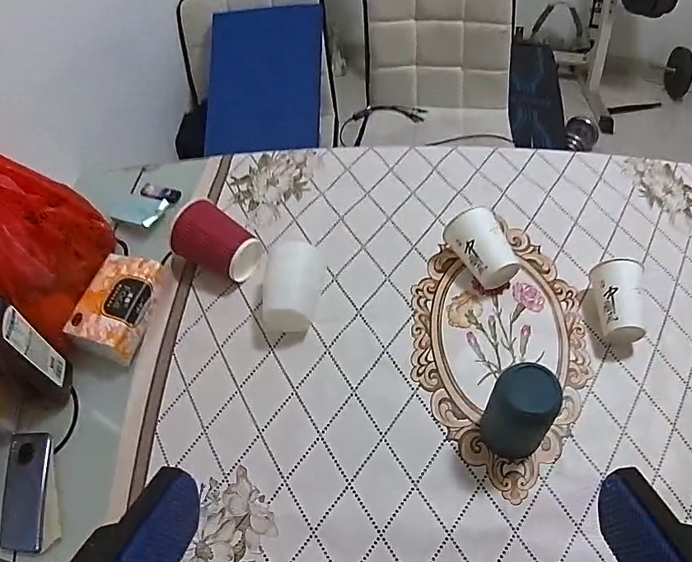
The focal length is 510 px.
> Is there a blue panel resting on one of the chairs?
Yes, there is.
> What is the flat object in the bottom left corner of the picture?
A smartphone.
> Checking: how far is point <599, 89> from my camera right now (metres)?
approximately 2.212 m
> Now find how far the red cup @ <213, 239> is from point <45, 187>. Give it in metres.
approximately 0.264 m
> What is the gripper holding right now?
Nothing.
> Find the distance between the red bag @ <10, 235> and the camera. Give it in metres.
approximately 0.565 m
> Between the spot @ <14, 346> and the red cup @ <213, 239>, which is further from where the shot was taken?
the red cup
